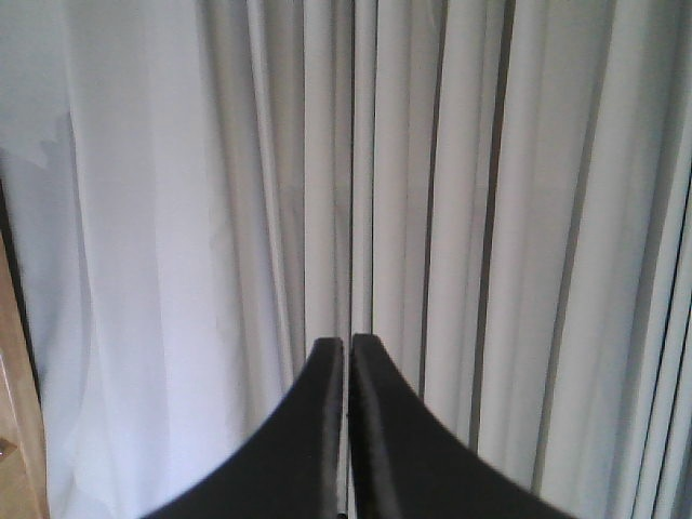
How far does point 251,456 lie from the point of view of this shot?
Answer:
7.2 cm
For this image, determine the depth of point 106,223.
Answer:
93.6 cm
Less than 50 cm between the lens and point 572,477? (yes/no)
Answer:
no
